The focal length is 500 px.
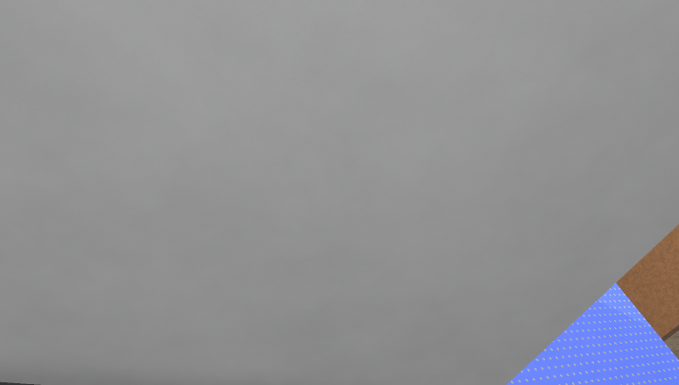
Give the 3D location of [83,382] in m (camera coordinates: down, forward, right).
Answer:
(0.132, 0.348, -0.178)

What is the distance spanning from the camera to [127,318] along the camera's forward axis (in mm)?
308

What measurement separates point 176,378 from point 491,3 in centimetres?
31.7

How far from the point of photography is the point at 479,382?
0.416 m

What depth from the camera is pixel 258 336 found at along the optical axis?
0.336 metres

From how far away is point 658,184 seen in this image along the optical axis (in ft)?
0.926

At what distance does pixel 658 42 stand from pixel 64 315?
1.141 ft

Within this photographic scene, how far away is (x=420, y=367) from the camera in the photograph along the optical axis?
38.7 centimetres

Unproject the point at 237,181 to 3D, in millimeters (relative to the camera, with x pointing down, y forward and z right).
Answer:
(-6, 247, -50)

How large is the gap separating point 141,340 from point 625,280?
72.25 inches

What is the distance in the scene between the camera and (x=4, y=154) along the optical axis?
0.733 ft

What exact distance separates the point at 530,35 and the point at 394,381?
0.946 feet

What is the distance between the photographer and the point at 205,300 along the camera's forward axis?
30.5 cm

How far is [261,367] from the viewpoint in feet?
1.187

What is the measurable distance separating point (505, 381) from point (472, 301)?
130mm

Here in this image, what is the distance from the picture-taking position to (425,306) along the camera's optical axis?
1.099 feet

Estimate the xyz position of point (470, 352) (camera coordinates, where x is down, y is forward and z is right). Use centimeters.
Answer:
(12.4, 38.2, 10.2)
